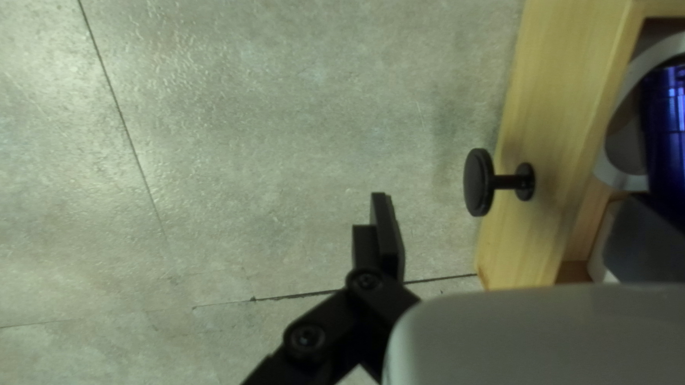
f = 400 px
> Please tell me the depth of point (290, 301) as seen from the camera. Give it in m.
Depth: 0.258 m.
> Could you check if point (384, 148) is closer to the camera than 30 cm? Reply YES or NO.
YES
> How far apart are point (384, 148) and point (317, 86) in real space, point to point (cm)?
About 4.8 cm apart.
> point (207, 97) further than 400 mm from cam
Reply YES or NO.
NO
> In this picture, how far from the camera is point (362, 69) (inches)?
Roughly 7.5 in.
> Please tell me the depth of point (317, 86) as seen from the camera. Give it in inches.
That's 7.6 in.
